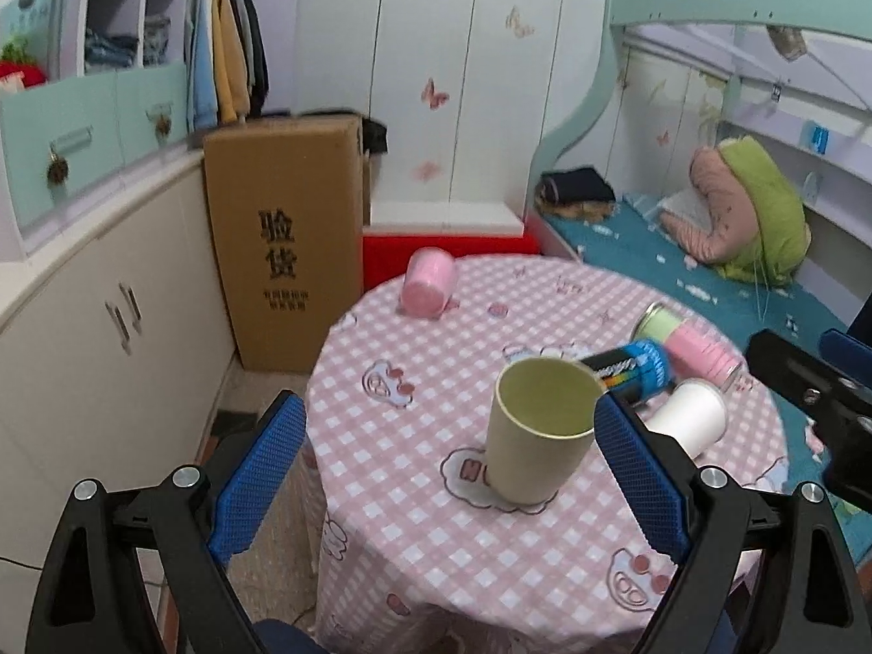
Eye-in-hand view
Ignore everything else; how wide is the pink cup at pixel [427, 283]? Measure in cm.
About 6.5 centimeters.

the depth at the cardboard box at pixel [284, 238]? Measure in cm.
Its depth is about 108.3 centimeters.

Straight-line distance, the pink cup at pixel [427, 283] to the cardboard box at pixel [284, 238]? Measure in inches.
I get 30.5 inches.

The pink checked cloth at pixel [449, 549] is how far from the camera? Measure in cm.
I'd say 24.1 centimeters.

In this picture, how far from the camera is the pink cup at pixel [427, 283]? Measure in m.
About 0.470 meters.

